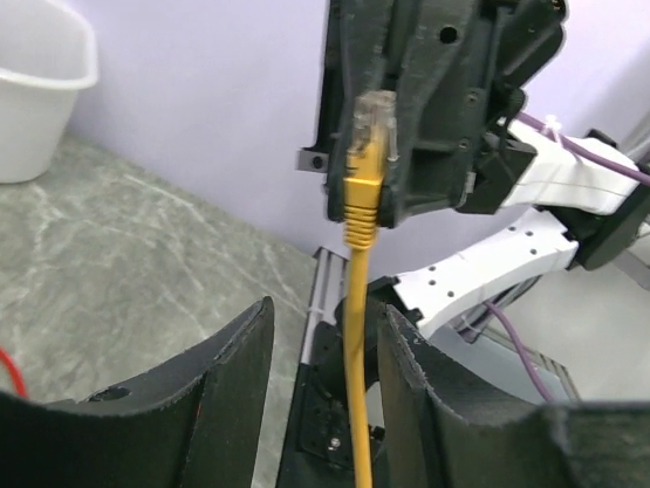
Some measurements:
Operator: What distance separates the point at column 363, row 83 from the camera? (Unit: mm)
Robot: 147 mm or so.
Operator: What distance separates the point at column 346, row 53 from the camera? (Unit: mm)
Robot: 159 mm or so.
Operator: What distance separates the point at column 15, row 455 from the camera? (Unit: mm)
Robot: 38 mm or so.
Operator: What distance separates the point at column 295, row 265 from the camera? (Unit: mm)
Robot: 703 mm or so.
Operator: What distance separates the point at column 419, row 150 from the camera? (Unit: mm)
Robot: 182 mm or so.
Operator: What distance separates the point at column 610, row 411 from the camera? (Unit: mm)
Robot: 32 mm or so.
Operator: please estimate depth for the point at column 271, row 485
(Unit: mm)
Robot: That's 407 mm.
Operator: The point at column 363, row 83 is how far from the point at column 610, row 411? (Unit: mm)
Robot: 132 mm
